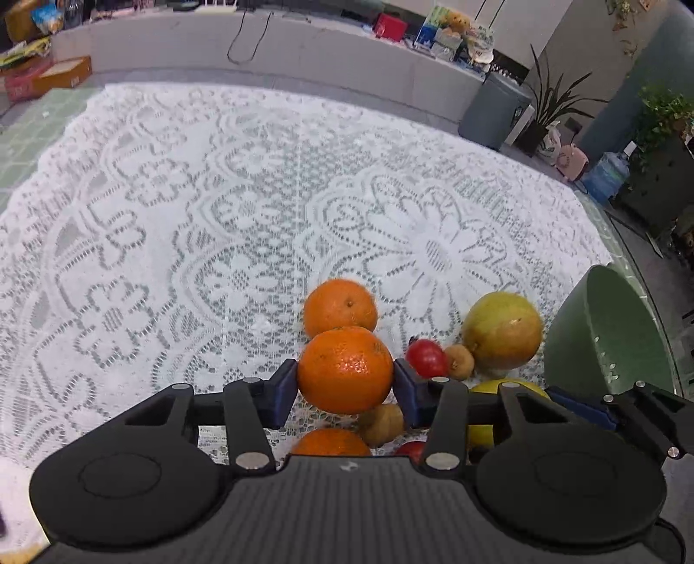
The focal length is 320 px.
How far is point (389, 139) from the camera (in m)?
0.395
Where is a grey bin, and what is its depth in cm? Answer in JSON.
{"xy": [499, 102], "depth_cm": 124.0}
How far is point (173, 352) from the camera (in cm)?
18.2
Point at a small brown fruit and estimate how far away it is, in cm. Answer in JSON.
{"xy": [461, 363], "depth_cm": 21.4}
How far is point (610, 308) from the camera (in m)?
0.279
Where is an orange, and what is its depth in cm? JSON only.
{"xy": [345, 367], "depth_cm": 13.1}
